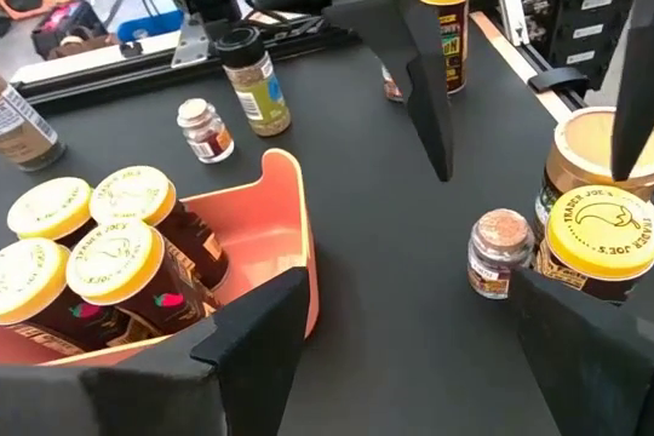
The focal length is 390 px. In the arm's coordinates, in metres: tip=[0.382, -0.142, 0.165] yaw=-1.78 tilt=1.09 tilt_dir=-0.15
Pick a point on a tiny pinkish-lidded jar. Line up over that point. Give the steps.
Tiny pinkish-lidded jar: pixel (503, 252)
Where the gripper would land: below the picture
Error right in the picture: about 0.059 m
Error up in the picture: about 0.090 m
Picture right, in the arm's axes = (cos(yaw), sin(yaw)) = (cos(-1.78), sin(-1.78)) = (-0.208, -0.978)
Picture up, in the arm's axes = (-sin(yaw), cos(yaw)) = (0.978, -0.208)
Move = error right * picture right + error up * picture up = 0.059 * (-0.208, -0.978) + 0.090 * (0.978, -0.208) = (0.076, -0.076) m
Goal = tip + move = (0.382, -0.142) + (0.076, -0.076) = (0.458, -0.218) m
Distance to move = sqrt(0.076^2 + (-0.076)^2) = 0.107 m
Already lined up (within 0.02 m)? 0.107 >= 0.02, so no
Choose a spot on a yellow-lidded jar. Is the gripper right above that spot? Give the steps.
Yellow-lidded jar: pixel (600, 236)
Where the gripper would land: below the picture
Error right in the picture: about 0.088 m
Error up in the picture: about 0.056 m
Picture right, in the arm's axes = (cos(yaw), sin(yaw)) = (cos(-1.78), sin(-1.78)) = (-0.208, -0.978)
Picture up, in the arm's axes = (-sin(yaw), cos(yaw)) = (0.978, -0.208)
Move = error right * picture right + error up * picture up = 0.088 * (-0.208, -0.978) + 0.056 * (0.978, -0.208) = (0.036, -0.098) m
Goal = tip + move = (0.382, -0.142) + (0.036, -0.098) = (0.418, -0.240) m
Distance to move = sqrt(0.036^2 + (-0.098)^2) = 0.104 m
Lined up (within 0.02 m)? 0.104 >= 0.02, so no
